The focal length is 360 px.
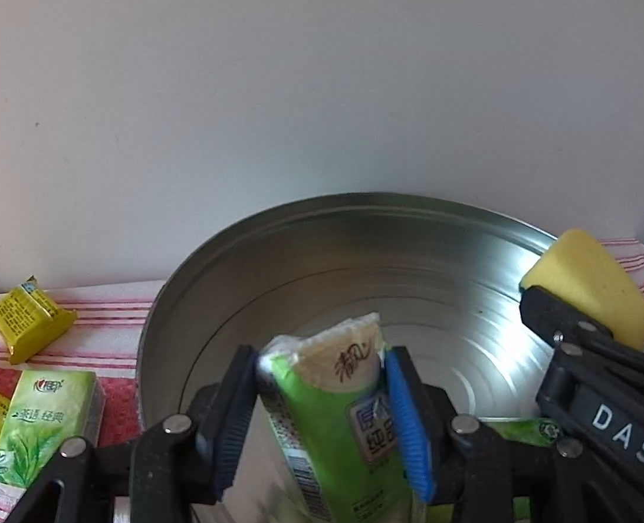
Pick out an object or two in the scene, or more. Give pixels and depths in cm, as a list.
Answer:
- green tissue pack (43, 423): 12.2 cm
- green-and-white tissue pack (332, 428): 9.7 cm
- round metal basin (450, 228): 26.4 cm

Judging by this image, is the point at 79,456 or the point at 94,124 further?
the point at 94,124

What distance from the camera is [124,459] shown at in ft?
0.22

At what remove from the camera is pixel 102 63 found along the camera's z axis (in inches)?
7.19

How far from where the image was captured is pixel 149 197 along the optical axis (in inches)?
9.57

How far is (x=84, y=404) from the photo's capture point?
141 millimetres

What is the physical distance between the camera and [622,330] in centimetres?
11.2

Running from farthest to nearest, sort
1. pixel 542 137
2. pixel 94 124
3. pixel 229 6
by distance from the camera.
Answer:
pixel 542 137, pixel 94 124, pixel 229 6

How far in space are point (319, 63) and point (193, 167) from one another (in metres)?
0.11

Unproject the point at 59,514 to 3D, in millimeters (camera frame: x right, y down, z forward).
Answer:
(-50, 49, 42)

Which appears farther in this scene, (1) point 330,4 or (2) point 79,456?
(1) point 330,4

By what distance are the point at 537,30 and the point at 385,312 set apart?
26.9 cm

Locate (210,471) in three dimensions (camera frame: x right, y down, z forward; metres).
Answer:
(-0.024, 0.046, 0.066)

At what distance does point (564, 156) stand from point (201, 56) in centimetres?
33.7

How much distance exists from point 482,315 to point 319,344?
18.2 centimetres

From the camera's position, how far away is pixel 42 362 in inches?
7.29

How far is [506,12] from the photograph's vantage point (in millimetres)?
208

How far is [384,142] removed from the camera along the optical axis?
25.7cm
